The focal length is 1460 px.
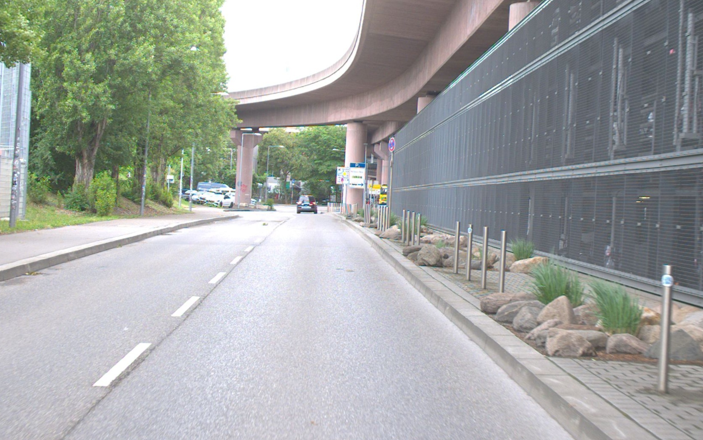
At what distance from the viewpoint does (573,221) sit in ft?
98.3

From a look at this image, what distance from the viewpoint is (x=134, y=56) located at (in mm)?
61539

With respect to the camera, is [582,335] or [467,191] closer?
[582,335]

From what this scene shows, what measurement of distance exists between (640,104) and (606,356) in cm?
1266

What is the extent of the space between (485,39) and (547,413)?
5010 centimetres

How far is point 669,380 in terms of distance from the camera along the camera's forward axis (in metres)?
11.5

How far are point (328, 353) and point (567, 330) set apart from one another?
7.47ft

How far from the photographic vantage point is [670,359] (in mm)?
12412

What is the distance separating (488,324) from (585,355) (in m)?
3.37

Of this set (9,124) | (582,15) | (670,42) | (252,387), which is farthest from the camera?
(9,124)

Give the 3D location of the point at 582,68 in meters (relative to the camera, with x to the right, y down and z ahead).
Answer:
(4.70, -3.07, 29.77)

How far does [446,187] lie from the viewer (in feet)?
212

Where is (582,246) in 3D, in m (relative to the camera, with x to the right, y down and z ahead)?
(4.50, 0.50, 28.44)

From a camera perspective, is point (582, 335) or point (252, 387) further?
point (582, 335)

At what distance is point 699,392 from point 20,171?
1572 inches

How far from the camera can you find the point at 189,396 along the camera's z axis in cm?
1088

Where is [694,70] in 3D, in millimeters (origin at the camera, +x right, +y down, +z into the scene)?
(4735, -2044, 20172)

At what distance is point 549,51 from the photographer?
113ft

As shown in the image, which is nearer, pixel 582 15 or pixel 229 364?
pixel 229 364

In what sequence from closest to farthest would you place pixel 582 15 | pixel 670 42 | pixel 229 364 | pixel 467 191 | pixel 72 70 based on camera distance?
pixel 229 364 < pixel 670 42 < pixel 582 15 < pixel 467 191 < pixel 72 70

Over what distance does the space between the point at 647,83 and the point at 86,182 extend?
5209cm

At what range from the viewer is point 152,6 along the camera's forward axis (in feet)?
202

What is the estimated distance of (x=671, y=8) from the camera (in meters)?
21.7
